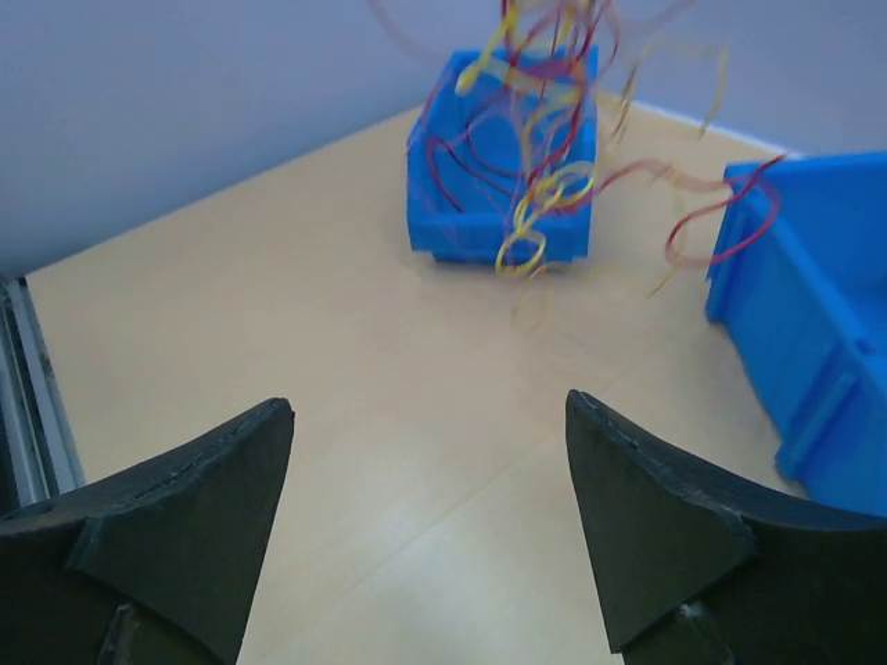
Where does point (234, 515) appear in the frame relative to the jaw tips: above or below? Below.
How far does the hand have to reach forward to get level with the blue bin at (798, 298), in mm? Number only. 131
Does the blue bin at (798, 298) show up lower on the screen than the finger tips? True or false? False.
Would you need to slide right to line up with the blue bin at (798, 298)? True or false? True.
